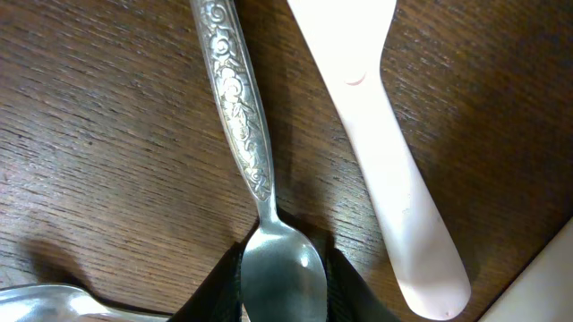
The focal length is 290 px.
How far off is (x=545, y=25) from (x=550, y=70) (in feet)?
0.038

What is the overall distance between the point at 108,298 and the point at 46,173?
5.1cm

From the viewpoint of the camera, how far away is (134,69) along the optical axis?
0.068 metres

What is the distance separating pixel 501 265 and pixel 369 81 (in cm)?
8.6

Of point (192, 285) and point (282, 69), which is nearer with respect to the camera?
point (282, 69)

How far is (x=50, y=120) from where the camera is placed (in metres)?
0.073

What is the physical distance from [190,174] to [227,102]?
0.025m

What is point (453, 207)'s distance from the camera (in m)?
0.090

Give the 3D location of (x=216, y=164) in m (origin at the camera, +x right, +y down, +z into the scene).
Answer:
(-0.020, 0.001, 0.080)

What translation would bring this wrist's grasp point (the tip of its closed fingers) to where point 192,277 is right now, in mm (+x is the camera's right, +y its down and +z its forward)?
(-32, 6, 4)

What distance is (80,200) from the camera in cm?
8.4

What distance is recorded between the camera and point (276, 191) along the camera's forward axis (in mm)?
85

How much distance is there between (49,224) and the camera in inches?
3.44

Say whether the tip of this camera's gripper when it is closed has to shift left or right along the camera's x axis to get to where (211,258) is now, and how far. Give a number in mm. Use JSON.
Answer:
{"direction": "left", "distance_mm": 24}

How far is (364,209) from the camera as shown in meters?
0.089

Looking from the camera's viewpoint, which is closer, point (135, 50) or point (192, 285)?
point (135, 50)

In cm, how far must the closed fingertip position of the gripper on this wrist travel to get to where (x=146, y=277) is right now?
4.8

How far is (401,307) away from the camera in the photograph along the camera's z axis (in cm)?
11.1

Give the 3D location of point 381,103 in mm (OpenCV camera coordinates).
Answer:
(24, -15, 74)

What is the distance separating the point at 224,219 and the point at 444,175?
6.7cm

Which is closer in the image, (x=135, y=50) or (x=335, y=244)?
(x=135, y=50)

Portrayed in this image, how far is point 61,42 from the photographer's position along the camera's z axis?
2.55 inches

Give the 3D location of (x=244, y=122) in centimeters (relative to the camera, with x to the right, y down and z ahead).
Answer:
(-1.1, -1.0, 7.1)

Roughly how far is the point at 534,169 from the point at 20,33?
0.450 ft
